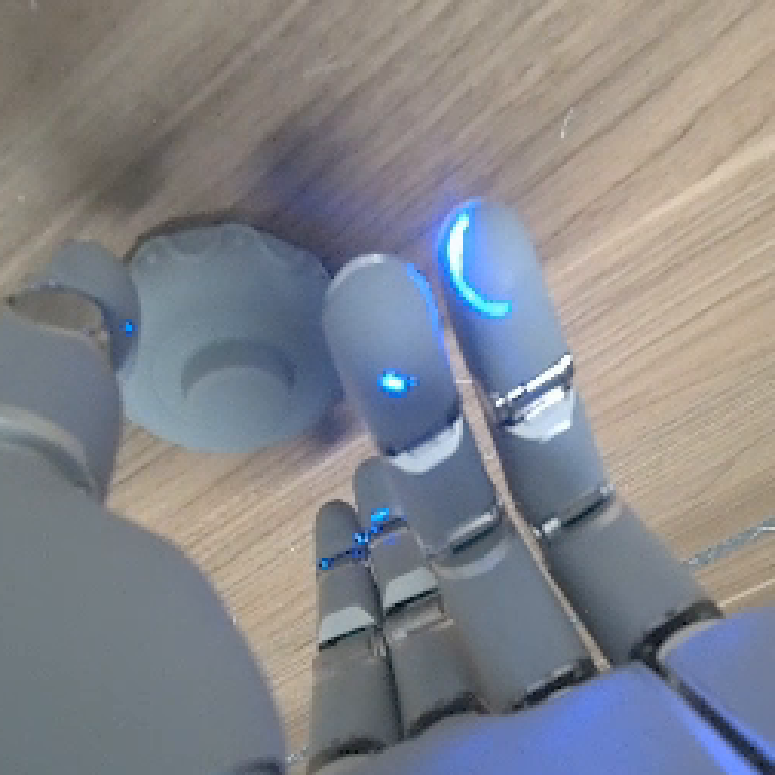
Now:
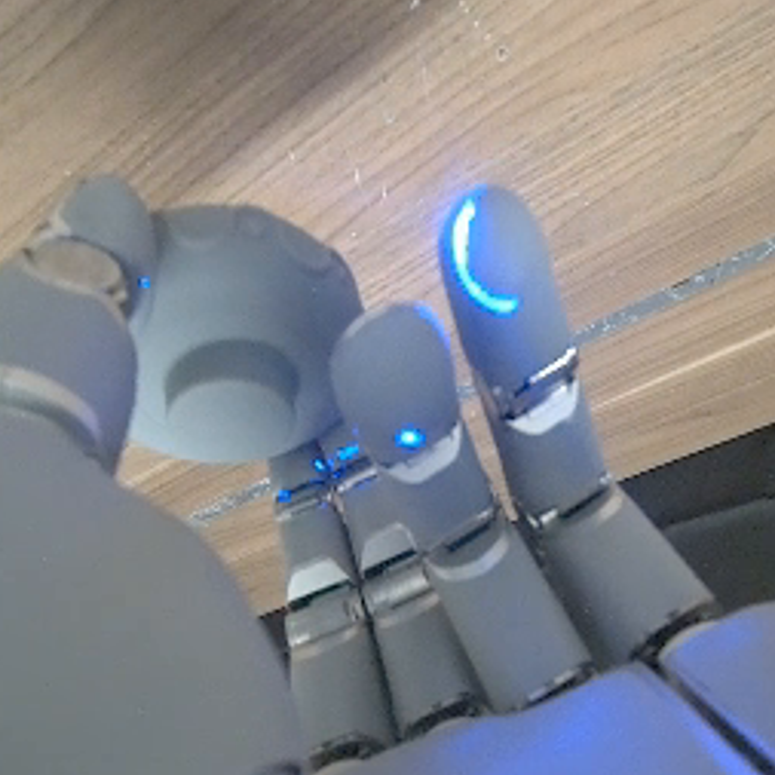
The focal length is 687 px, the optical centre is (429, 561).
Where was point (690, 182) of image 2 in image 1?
[678, 502]
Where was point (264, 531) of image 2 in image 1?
out of view
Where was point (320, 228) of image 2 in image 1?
hidden
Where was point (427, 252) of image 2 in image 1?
hidden
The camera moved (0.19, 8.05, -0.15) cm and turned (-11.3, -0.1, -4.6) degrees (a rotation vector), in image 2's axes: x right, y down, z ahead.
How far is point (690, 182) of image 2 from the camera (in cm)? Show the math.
Same point in image 1: (678, 502)
Lens distortion: small, but non-square pixels can throw off triangulation
Estimated depth ≈ 31.3 cm
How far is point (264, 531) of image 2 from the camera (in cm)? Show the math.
Same point in image 1: out of view, so can't triangulate
Estimated depth ≈ 58.0 cm
